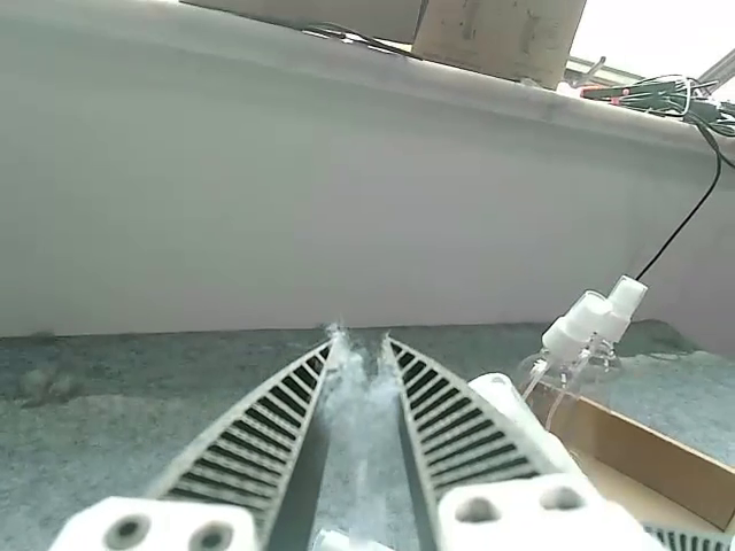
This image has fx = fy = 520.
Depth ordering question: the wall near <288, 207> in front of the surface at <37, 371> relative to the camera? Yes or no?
No.
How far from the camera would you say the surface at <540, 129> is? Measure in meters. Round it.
That's 0.57 m.
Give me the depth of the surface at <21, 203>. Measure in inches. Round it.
That's 15 in.
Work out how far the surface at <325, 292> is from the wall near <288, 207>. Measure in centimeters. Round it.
That's roughly 10 cm.
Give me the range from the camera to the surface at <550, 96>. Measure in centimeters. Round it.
About 56 cm from the camera.
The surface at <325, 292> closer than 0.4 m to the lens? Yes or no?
No.
